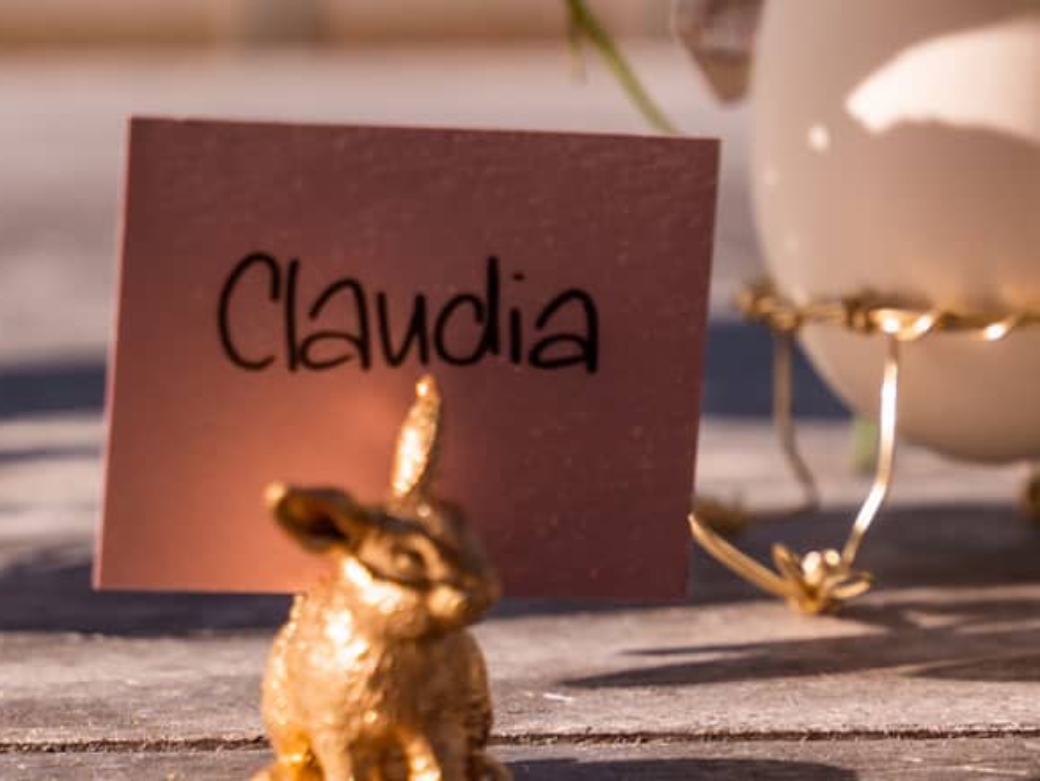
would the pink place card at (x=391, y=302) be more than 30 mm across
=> yes
